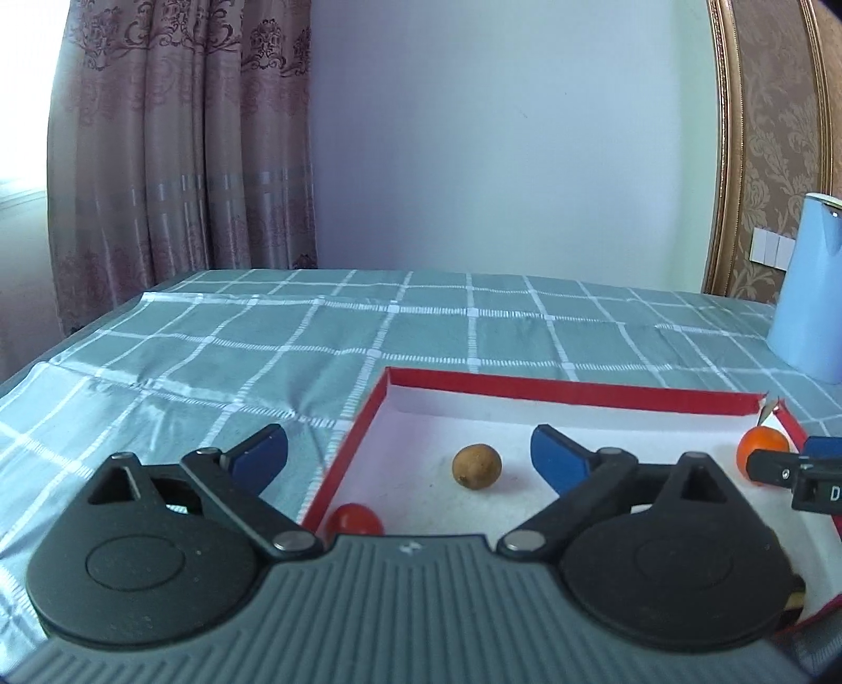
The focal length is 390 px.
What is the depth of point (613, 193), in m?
0.914
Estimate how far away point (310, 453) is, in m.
0.236
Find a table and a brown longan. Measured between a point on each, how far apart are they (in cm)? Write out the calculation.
Table: pixel (728, 338), depth ≈ 39.5 cm
Brown longan: pixel (477, 467), depth ≈ 19.7 cm
Difference across the image ≈ 39.5 cm
Depth difference = 39.5 - 19.7 = 19.8 cm
Distance = √(difference across the image² + depth difference²) = √(39.5² + 19.8²) = 44.2 cm
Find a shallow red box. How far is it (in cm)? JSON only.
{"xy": [553, 391], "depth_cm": 25.2}
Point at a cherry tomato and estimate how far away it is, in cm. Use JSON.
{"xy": [354, 520], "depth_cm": 16.3}
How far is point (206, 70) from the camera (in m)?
0.728
